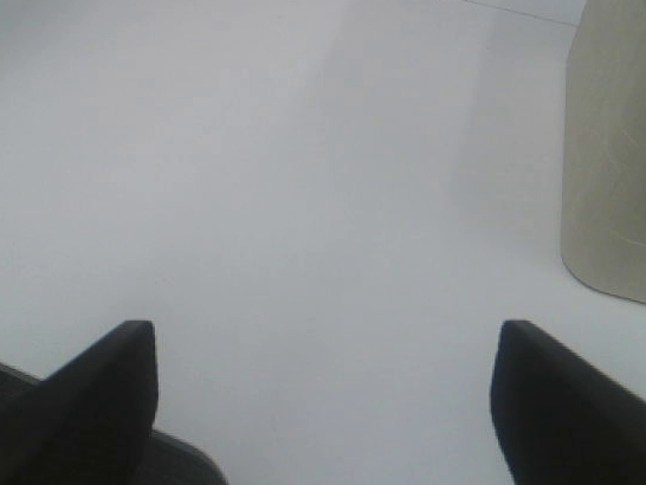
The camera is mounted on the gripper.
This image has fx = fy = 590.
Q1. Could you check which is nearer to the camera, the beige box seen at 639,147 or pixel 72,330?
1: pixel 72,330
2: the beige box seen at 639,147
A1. 2

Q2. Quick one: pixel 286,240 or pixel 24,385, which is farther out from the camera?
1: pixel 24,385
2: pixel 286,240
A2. 2

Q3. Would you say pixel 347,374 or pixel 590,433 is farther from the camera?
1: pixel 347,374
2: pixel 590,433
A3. 1

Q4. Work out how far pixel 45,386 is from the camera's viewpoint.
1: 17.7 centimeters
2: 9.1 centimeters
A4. 2

